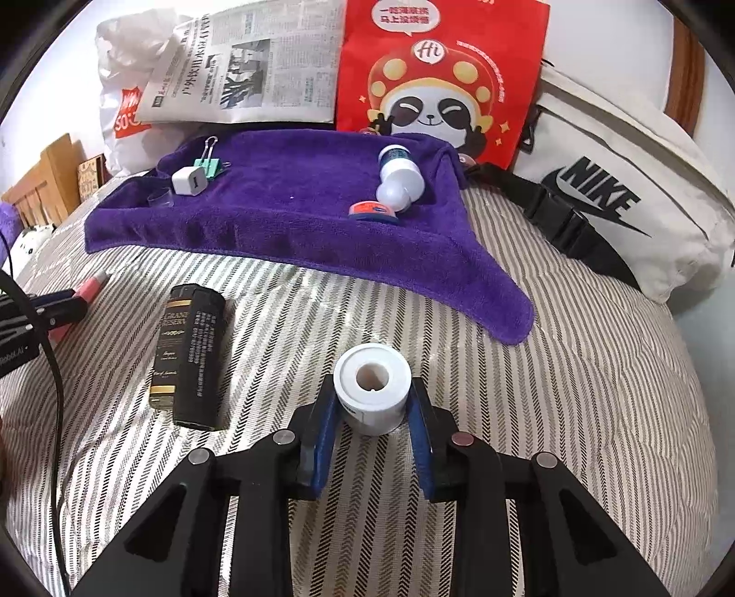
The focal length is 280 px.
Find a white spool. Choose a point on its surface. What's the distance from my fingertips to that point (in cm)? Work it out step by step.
Where the fingertips would meet: at (375, 391), depth ≈ 12.9 cm
White spool: at (371, 374), depth ≈ 10.9 cm
Ahead = object depth - fingertip depth = 10.9 - 12.9 = -2.0 cm
Right of the fingertips ≈ -0.2 cm
Down from the fingertips ≈ -1.3 cm
Straight-line distance = sqrt(ahead^2 + right^2 + down^2) = sqrt((-2.0)^2 + (-0.2)^2 + (-1.3)^2) = 2.4 cm
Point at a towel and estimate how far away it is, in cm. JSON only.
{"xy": [281, 199], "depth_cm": 22.5}
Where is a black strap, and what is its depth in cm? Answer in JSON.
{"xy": [570, 233], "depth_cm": 21.9}
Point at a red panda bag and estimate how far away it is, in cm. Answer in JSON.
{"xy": [430, 73], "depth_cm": 22.5}
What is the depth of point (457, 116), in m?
0.257
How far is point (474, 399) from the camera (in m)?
0.129
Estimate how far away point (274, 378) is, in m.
0.127
